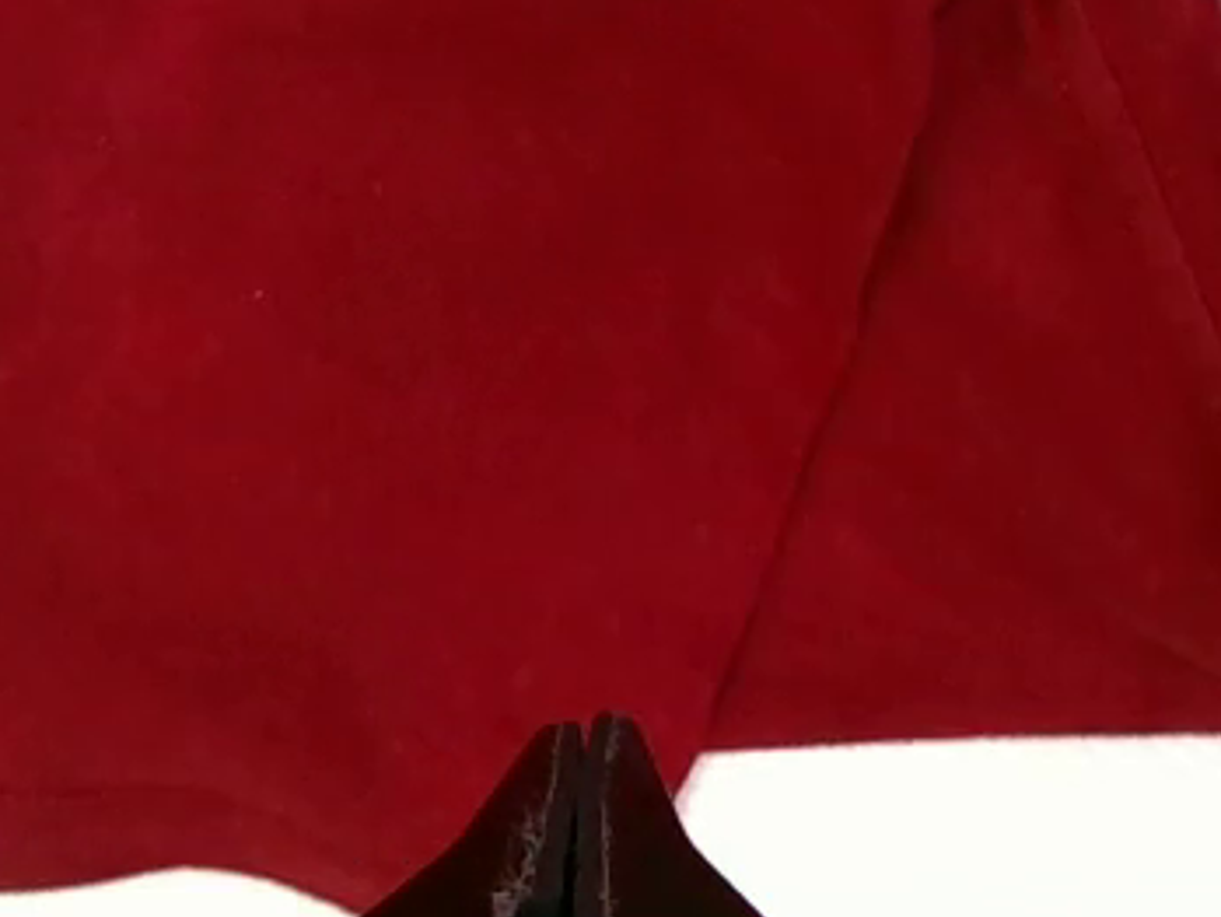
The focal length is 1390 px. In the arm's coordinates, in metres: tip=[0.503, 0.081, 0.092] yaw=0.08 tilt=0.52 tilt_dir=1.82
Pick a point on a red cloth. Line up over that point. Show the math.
Red cloth: pixel (250, 267)
Going straight down, the gripper lands at: (643, 561)
Error right in the picture ≈ -0.053 m
Error up in the picture ≈ 0.042 m
Picture right, in the arm's axes = (cos(yaw), sin(yaw)) = (cos(0.08), sin(0.08)) = (0.997, 0.080)
Picture up, in the arm's axes = (-sin(yaw), cos(yaw)) = (-0.080, 0.997)
Move = error right × picture right + error up × picture up = -0.053 × (0.997, 0.080) + 0.042 × (-0.080, 0.997) = (-0.056, 0.038) m
Goal = tip + move = (0.503, 0.081) + (-0.056, 0.038) = (0.447, 0.119) m
Distance to move = √((-0.056)² + 0.038²) = 0.068 m
Already lined up (within 0.02 m)? 0.068 ≥ 0.02, so no
